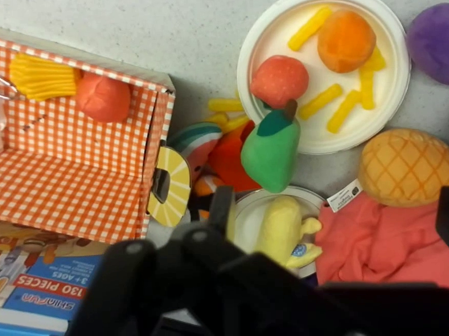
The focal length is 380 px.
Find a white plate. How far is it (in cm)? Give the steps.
Pixel: (284, 17)
Edges: (256, 21), (395, 112)
Apparent size = √((395 - 256)² + (112 - 21)²) = 166 px
Real size ≈ 17.3 cm
Depth = focal length × real size / apparent size = 380 × 17.3 / 166 = 39.6 cm
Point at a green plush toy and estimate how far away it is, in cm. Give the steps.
Pixel: (268, 154)
Edges: (263, 187), (275, 110)
Apparent size = √((275 - 263)² + (187 - 110)²) = 78 px
Real size ≈ 7.7 cm
Depth = focal length × real size / apparent size = 380 × 7.7 / 78 = 37.5 cm
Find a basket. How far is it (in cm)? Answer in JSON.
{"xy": [65, 183], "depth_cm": 41.3}
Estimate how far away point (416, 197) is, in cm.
37.6
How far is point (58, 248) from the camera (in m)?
0.400
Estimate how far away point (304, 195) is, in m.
0.446
